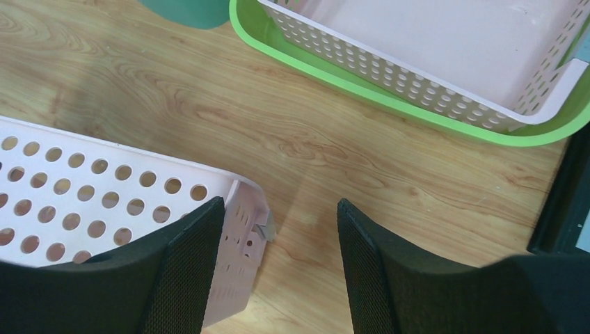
- Does the gripper have to shift right to be in line with the green tray at x=254, y=27, which stays put? Answer yes or no.
- no
- Seen from the wrist camera, is moving the white container at x=463, y=56 toward the green tray at x=254, y=27 a move to the right or to the left?
- left
